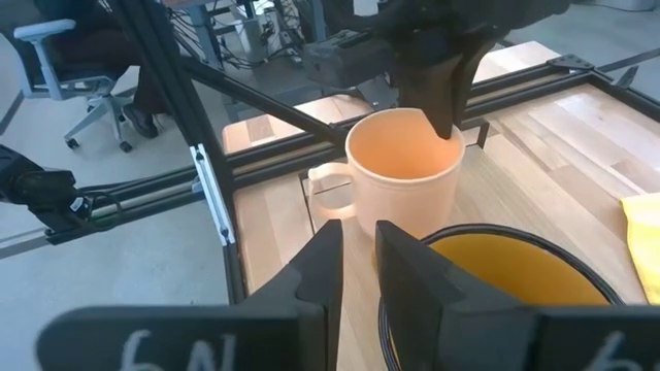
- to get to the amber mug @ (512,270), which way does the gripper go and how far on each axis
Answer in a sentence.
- It needs 3.9 inches right, 2.5 inches down and 3.0 inches forward.
